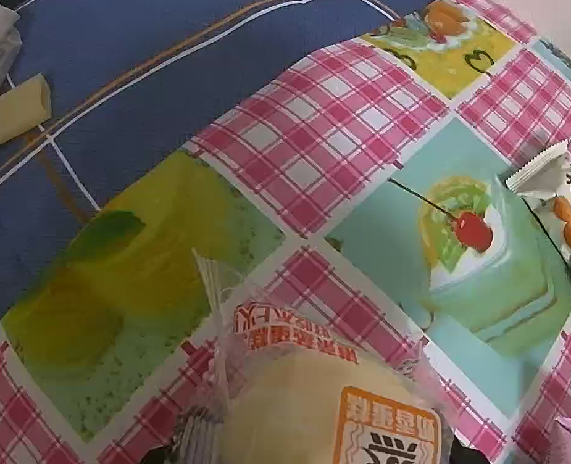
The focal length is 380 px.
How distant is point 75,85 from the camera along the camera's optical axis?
0.574ft

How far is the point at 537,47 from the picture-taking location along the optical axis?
22.3cm

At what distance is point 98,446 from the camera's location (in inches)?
4.21

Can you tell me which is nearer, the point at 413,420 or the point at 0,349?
the point at 413,420

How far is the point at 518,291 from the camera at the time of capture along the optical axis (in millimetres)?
147

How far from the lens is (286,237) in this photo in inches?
5.73

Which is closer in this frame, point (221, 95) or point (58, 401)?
point (58, 401)

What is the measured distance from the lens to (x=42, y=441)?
0.104 meters

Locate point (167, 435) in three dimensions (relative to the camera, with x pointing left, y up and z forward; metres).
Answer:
(0.042, -0.067, 0.112)

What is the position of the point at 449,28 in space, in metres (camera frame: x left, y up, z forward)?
(-0.109, 0.152, 0.224)

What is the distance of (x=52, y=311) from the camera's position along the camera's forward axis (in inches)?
4.93

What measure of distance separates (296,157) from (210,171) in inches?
1.44

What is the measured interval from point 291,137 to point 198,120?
43mm

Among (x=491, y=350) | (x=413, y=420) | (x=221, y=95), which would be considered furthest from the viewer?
(x=221, y=95)

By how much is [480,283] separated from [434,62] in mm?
140

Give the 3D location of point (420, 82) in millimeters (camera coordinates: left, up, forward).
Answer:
(-72, 87, 193)

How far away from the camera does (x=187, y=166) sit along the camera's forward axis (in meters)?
0.155

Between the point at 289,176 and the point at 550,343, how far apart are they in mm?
140

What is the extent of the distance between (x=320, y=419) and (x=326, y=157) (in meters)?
0.116

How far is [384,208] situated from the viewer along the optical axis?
155mm

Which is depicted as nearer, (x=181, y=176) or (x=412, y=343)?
(x=412, y=343)

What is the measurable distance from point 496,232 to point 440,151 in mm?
47

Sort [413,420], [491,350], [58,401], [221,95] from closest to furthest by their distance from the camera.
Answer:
[413,420] → [58,401] → [491,350] → [221,95]
